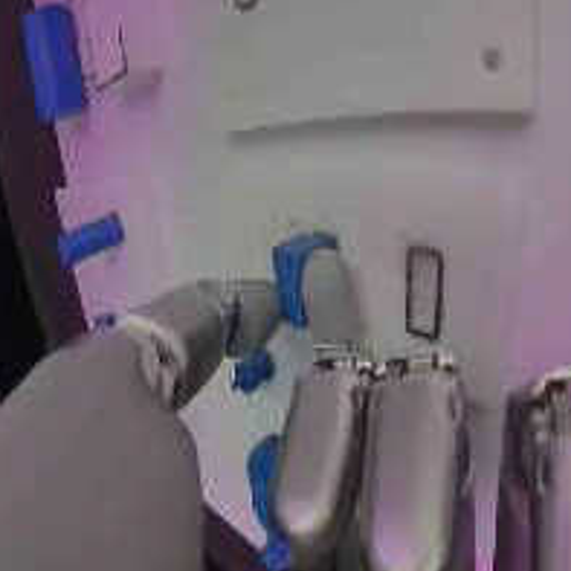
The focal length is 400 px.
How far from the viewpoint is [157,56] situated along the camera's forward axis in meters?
0.171

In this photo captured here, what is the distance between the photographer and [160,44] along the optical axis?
0.555 feet

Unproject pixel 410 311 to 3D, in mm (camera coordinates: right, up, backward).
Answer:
(38, -6, -118)

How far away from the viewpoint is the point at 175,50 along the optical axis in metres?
0.165

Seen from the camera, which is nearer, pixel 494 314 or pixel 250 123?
pixel 494 314

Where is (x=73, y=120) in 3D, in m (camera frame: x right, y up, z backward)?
(-0.152, 0.101, -0.256)

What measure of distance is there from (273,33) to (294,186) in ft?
0.141

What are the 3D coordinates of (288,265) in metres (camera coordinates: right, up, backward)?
(0.001, 0.005, -0.123)

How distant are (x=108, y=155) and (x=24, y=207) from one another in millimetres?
315

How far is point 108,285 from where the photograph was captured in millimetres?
273

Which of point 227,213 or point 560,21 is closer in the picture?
point 560,21

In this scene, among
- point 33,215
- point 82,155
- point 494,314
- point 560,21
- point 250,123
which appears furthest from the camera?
point 33,215

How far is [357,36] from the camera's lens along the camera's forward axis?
10.4 cm

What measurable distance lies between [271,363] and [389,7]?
13.0cm

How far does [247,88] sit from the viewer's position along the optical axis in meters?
0.137

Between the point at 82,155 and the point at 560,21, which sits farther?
the point at 82,155

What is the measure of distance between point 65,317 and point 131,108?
0.325 metres

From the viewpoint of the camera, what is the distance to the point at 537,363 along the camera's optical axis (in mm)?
100

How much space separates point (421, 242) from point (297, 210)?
0.047 meters

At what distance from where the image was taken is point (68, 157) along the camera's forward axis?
278 millimetres

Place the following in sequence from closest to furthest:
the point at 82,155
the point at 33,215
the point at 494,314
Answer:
1. the point at 494,314
2. the point at 82,155
3. the point at 33,215

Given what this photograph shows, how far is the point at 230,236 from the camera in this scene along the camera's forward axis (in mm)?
171
